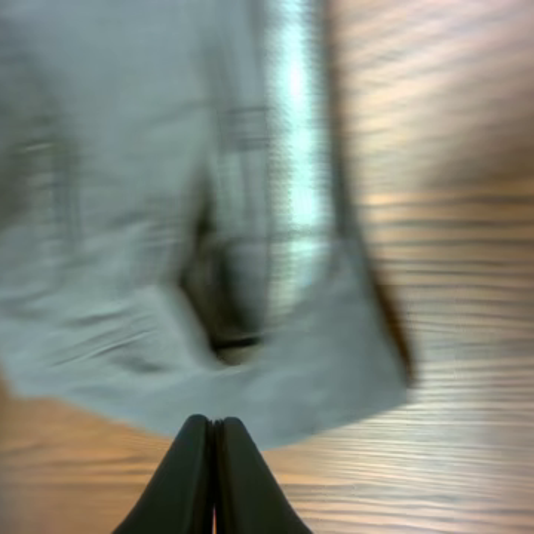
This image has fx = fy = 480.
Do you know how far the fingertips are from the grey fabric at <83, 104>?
8.6 in
